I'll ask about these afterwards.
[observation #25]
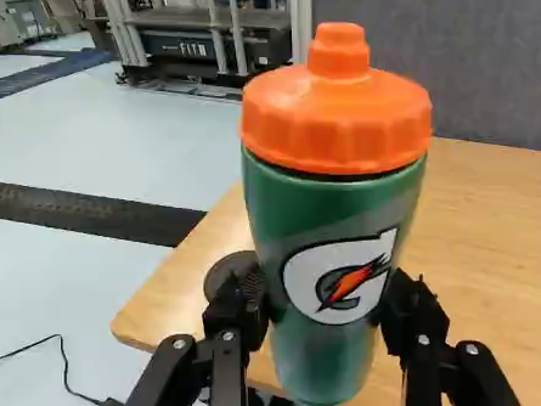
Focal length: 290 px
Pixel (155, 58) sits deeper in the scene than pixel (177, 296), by 2.57 meters.
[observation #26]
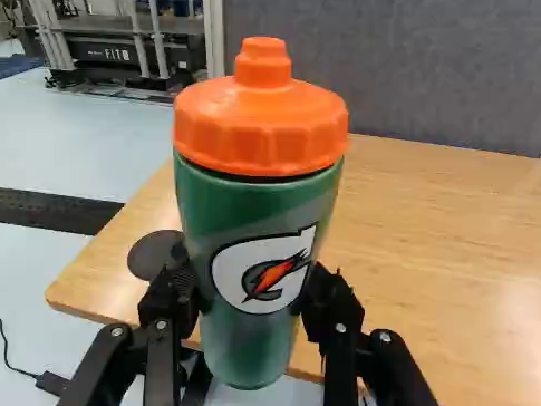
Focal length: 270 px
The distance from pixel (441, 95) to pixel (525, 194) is 0.29 meters.
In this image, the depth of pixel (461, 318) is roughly 0.33 meters.
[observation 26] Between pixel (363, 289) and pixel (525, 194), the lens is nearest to pixel (363, 289).
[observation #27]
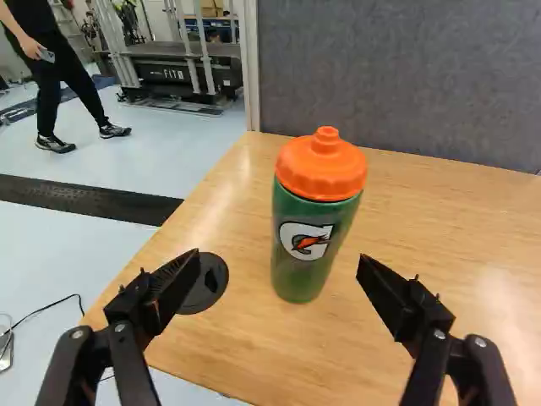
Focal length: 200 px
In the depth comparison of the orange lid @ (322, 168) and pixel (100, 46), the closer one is the orange lid @ (322, 168).
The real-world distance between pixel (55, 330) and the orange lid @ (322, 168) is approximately 1.35 meters.
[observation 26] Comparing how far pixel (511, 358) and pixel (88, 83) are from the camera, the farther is pixel (88, 83).
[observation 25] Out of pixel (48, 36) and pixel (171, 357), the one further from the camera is pixel (48, 36).
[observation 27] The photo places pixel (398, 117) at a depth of 0.55 meters.
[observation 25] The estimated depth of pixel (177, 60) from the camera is 2.87 meters.
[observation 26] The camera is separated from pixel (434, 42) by 0.62 meters.
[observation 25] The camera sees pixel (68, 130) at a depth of 2.57 meters.
